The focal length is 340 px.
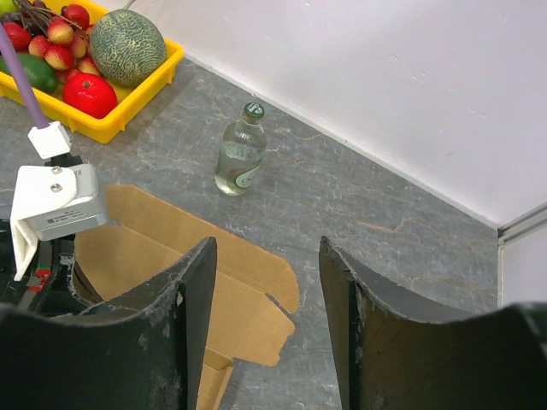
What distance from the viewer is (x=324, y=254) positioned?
13.6cm

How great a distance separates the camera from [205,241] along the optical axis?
0.461 feet

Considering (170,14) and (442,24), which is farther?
(170,14)

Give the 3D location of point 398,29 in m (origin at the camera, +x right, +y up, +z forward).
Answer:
(0.203, 0.283, 0.531)

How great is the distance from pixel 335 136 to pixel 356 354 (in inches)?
25.59

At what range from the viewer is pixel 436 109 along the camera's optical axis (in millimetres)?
600

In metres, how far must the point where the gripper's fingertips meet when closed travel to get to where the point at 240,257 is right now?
0.207

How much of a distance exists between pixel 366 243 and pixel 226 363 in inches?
12.30

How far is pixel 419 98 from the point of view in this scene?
59.8 cm

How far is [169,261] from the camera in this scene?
1.190ft

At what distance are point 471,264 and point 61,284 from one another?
655 millimetres

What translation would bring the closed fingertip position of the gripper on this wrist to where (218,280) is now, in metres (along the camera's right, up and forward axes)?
(-0.056, -0.063, 0.211)

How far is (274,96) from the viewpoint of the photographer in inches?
27.79

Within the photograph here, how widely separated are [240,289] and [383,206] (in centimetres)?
37.9

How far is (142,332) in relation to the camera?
0.063m

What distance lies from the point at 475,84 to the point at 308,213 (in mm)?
349

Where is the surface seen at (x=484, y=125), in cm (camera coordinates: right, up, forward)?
(37.5, 14.1, 58.5)

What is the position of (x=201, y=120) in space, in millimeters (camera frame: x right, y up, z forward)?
(-132, 159, 621)

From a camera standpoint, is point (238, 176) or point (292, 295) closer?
point (292, 295)

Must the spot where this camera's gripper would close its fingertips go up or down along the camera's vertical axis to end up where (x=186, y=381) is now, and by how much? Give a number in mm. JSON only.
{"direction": "down", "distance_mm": 32}

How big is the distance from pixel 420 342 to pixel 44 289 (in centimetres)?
24.3

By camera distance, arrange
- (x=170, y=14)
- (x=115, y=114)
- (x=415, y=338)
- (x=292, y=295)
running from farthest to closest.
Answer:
1. (x=170, y=14)
2. (x=115, y=114)
3. (x=292, y=295)
4. (x=415, y=338)

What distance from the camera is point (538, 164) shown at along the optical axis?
59.6cm

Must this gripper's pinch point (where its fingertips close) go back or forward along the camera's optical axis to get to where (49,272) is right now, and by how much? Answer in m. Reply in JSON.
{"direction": "forward", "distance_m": 0.066}

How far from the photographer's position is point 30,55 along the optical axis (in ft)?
1.670

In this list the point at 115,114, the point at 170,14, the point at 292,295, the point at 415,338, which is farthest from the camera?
the point at 170,14
